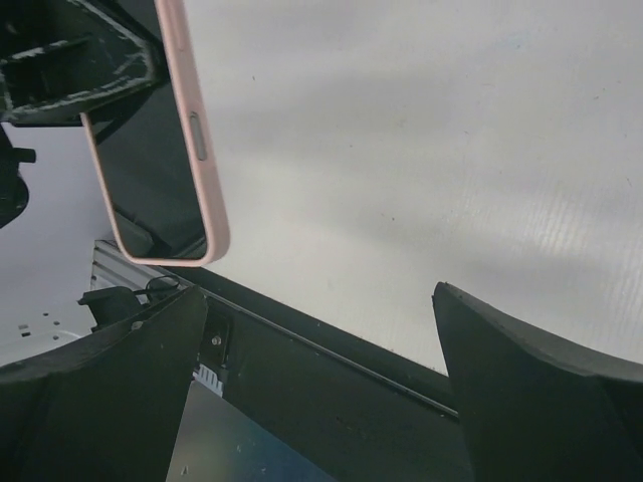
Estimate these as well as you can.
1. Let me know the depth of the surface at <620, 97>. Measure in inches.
11.5 inches
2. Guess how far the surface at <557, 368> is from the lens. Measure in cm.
7.2 centimeters
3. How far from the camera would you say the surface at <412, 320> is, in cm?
38.9 centimeters
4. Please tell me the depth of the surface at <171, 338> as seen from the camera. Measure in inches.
4.6 inches
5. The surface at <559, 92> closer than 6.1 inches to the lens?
No
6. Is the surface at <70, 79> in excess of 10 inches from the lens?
No
